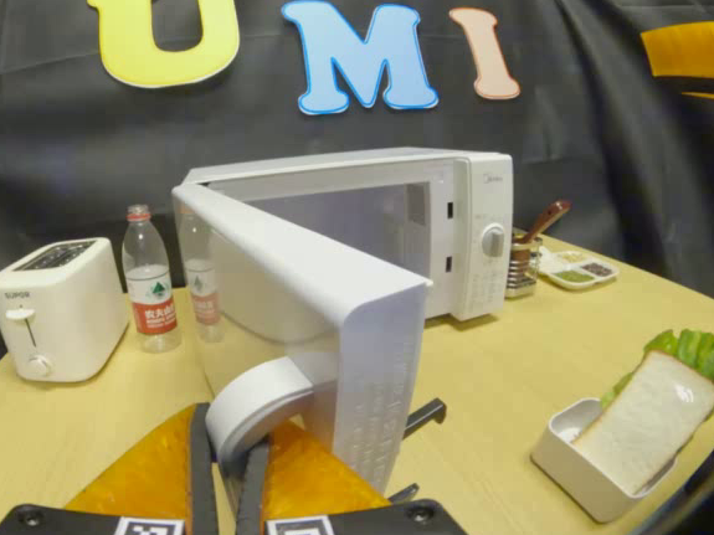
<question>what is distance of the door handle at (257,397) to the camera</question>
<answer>11.7 centimetres</answer>
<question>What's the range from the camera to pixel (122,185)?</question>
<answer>66.7 centimetres</answer>
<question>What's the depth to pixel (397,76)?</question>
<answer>85.5 centimetres</answer>
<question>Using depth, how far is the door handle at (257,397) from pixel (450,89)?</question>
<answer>101.1 centimetres</answer>
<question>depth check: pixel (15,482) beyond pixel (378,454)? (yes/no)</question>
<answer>yes</answer>
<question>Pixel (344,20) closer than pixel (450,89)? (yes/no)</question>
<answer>yes</answer>
